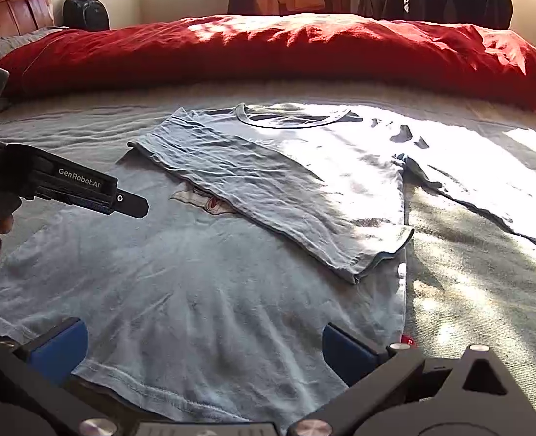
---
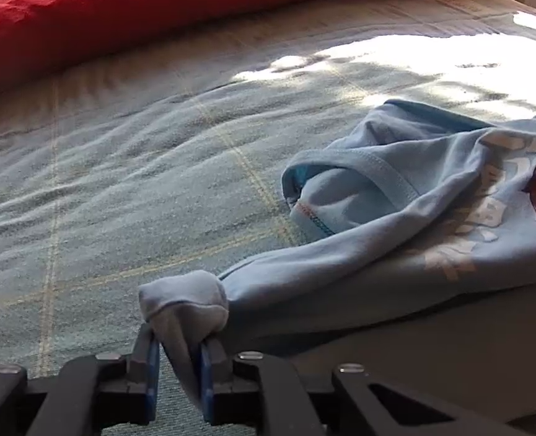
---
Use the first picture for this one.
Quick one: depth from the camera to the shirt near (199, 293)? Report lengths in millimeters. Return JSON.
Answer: {"answer_mm": 270}
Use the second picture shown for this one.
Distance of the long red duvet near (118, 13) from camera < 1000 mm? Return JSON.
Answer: {"answer": true}
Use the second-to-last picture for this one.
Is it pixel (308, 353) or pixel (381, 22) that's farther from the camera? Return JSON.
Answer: {"answer": "pixel (381, 22)"}
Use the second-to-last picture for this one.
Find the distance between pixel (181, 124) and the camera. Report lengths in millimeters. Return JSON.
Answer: {"answer_mm": 566}
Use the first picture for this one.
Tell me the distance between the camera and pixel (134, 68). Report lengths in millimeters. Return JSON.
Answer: {"answer_mm": 872}
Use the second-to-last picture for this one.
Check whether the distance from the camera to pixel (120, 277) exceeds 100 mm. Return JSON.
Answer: {"answer": true}
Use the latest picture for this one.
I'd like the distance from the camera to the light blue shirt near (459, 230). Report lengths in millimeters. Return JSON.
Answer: {"answer_mm": 192}
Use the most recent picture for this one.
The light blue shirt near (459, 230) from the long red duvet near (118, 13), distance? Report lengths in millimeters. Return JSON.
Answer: {"answer_mm": 589}
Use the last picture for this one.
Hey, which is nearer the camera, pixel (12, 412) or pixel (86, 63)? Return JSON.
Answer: {"answer": "pixel (12, 412)"}
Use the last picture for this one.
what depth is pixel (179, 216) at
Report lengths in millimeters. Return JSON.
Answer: {"answer_mm": 326}
